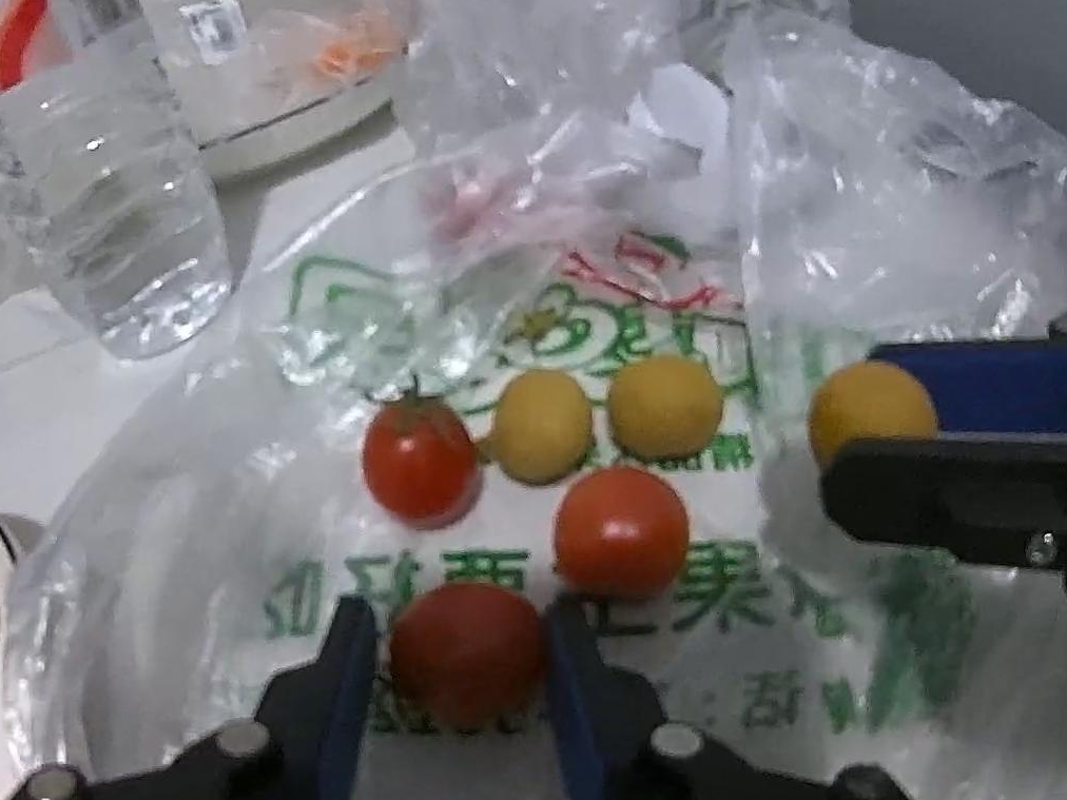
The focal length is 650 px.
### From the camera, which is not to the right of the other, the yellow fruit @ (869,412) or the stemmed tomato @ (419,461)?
the stemmed tomato

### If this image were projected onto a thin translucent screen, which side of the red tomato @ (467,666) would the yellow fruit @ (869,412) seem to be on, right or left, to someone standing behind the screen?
left

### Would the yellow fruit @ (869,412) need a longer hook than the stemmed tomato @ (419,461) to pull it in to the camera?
no

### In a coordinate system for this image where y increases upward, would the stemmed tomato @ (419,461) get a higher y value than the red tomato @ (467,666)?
yes

